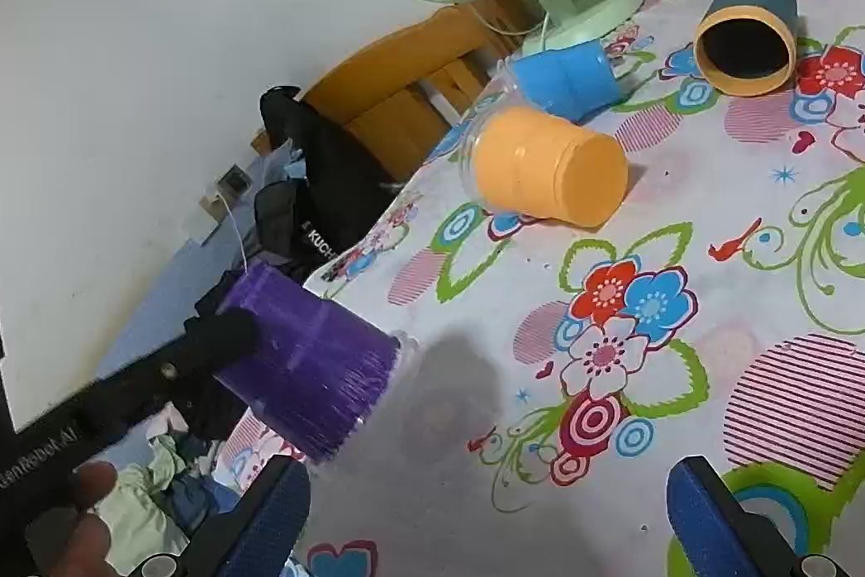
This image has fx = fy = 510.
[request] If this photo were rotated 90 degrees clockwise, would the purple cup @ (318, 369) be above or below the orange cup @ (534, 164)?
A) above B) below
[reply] A
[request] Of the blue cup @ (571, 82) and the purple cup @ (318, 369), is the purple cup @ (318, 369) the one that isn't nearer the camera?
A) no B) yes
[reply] A
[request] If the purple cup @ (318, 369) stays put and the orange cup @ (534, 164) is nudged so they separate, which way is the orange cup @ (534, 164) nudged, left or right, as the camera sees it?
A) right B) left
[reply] A
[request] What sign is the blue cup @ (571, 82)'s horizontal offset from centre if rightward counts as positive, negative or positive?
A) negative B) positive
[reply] B
